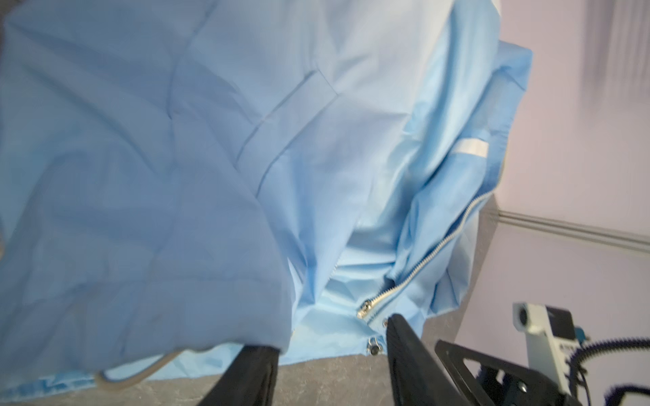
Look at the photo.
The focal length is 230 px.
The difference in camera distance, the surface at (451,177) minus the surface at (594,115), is -12 cm.
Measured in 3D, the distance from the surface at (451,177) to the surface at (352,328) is 25 cm.
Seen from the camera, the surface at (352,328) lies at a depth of 34 cm.
